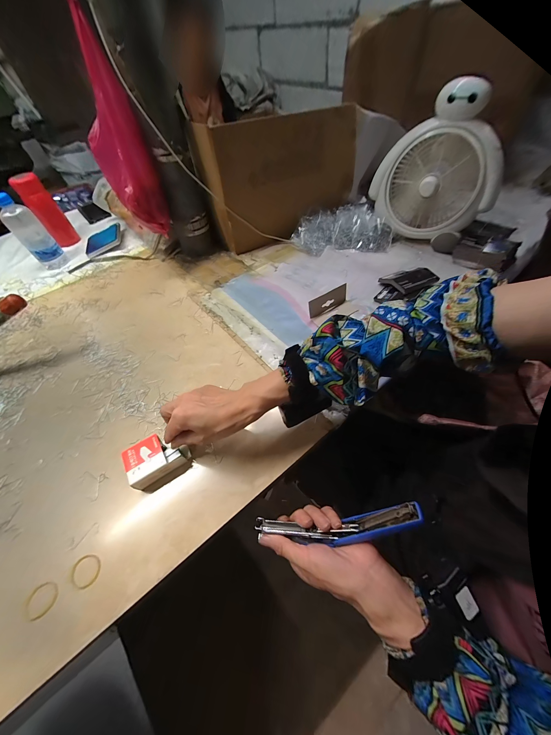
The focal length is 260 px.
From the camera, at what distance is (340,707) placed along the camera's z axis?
679 millimetres

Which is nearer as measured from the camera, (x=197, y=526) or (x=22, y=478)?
(x=197, y=526)

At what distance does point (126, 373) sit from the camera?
482mm

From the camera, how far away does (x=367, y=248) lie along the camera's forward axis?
0.667 metres

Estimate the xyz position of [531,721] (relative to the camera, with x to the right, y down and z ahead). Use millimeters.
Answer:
(208, 287, 210)

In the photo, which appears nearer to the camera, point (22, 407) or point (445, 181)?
point (22, 407)

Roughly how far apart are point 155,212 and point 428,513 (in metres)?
0.756

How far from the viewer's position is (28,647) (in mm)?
275

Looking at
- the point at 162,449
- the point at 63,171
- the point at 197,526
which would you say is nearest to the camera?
the point at 197,526

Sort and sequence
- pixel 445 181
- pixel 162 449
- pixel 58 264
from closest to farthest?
pixel 162 449 → pixel 445 181 → pixel 58 264

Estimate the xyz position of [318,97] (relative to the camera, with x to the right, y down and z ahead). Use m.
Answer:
(0.230, -1.454, 1.393)

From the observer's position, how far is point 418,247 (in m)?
0.662

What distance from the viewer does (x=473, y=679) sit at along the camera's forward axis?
0.213 m

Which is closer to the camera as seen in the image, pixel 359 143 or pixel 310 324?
pixel 310 324

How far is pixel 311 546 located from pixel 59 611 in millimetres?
293

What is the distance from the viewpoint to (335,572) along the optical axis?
0.848 feet

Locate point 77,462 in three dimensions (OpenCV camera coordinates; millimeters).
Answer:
(-296, 142, 386)

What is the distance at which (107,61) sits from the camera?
42.5cm

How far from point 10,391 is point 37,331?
15.7 cm

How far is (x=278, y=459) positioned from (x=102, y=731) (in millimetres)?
335

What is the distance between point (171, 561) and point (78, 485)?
179mm

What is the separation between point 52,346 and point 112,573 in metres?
0.452

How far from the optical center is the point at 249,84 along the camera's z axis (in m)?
1.498
